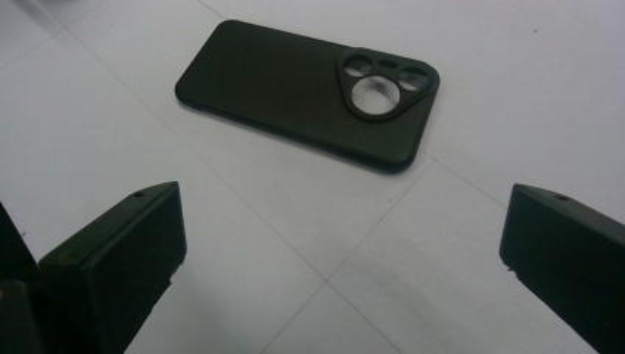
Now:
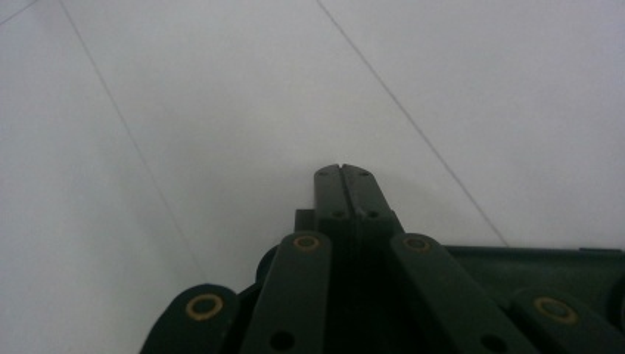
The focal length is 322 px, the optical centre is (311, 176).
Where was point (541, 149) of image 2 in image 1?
[309, 34]
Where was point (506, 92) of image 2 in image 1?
[291, 18]
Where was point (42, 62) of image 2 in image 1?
[62, 57]
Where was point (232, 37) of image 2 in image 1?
[164, 26]
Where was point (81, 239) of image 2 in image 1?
[92, 123]
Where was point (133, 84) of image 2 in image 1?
[114, 55]
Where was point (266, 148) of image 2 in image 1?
[186, 63]
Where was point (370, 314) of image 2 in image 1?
[235, 94]
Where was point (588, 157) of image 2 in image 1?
[328, 32]
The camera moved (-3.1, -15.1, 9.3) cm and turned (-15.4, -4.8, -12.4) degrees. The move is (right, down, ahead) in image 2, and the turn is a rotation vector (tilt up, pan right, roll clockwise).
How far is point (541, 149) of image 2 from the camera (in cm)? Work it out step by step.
Match in image 1: (309, 34)
Lens distortion: small
Without the rotation = (309, 34) rotated by (15.4, 4.8, 12.4) degrees = (385, -81)
Shift in y = -81 − 149 = -230 px
Pixels from centre = -81 − 176 = -257 px
Depth = (focal length × move down − pixels from centre × move ahead) / shift = (322 × (-15.1) − (-257) × 9.3) / (-230) = (-4862.2 − (-2390.1)) / (-230) = -2472.1 / (-230) = 10.7 cm
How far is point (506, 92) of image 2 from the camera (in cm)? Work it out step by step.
Match in image 1: (291, 18)
Lens distortion: small
Without the rotation = (291, 18) rotated by (15.4, 4.8, 12.4) degrees = (369, -107)
Shift in y = -107 − 92 = -199 px
Pixels from centre = -107 − 176 = -283 px
Depth = (focal length × move down − pixels from centre × move ahead) / shift = (322 × (-15.1) − (-283) × 9.3) / (-199) = (-4862.2 − (-2631.9)) / (-199) = -2230.3 / (-199) = 11.2 cm
